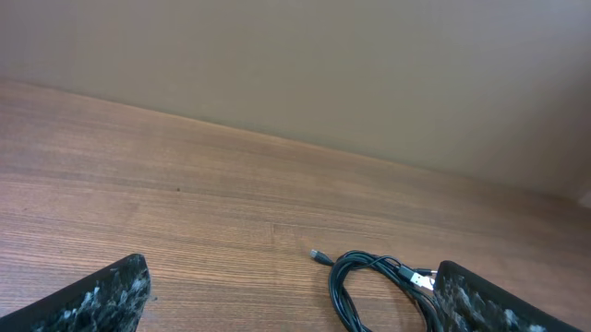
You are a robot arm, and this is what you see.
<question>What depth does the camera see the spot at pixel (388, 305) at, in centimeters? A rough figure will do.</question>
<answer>The depth is 33cm.</answer>
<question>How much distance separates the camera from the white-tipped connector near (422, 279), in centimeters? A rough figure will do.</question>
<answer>Depth: 37cm.</answer>
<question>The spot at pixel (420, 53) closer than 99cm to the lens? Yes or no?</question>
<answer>Yes</answer>
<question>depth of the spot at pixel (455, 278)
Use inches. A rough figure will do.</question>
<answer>It's about 3in away.</answer>
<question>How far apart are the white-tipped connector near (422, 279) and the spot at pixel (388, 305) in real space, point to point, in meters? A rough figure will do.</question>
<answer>I get 0.07m.</answer>
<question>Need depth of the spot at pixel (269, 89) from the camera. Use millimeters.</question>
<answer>Around 595mm.</answer>
